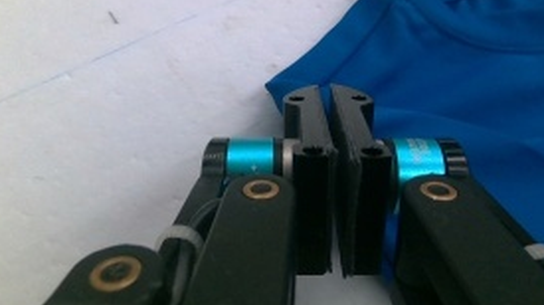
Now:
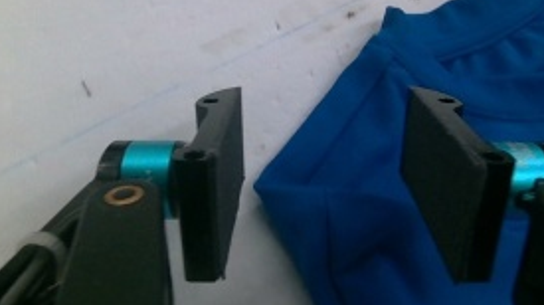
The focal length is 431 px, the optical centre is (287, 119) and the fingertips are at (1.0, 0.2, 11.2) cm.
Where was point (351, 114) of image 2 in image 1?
[359, 41]
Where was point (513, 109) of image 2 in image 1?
[517, 43]
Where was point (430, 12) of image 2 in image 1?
out of view
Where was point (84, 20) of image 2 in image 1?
out of view
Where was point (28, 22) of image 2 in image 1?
out of view
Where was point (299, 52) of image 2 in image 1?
out of view
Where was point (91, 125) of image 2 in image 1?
[119, 47]
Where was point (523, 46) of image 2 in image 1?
out of view
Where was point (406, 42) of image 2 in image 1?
out of view
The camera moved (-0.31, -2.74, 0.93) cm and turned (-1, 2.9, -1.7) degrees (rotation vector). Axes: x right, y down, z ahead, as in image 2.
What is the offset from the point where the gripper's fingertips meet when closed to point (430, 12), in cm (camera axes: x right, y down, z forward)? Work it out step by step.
Same point in image 1: out of view, so can't triangulate
Depth by eye ≈ 17.1 cm
Right of the camera = (x − centre x) × depth / focal length = (430 − 287) × 17.1 / 431 = 5.7 cm
Down from the camera = (y − centre y) × depth / focal length = (12 − 119) × 17.1 / 431 = -4.2 cm
From the fingertips = (right, down, depth) − fingertips = (5.7, -4.2, 17.1) − (1.0, 0.2, 11.2) = (4.7, -4.4, 5.9) cm
Is that point where the fingertips would close? no
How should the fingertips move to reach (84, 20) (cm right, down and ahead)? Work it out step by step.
Same point in image 1: out of view, so can't triangulate
Depth by eye ≈ 13.3 cm
Right of the camera = (x − centre x) × depth / focal length = (84 − 287) × 13.3 / 431 = -6.3 cm
Down from the camera = (y − centre y) × depth / focal length = (20 − 119) × 13.3 / 431 = -3.1 cm
From the fingertips = (right, down, depth) − fingertips = (-6.3, -3.1, 13.3) − (1.0, 0.2, 11.2) = (-7.3, -3.3, 2.1) cm
Is that point where the fingertips would close? no
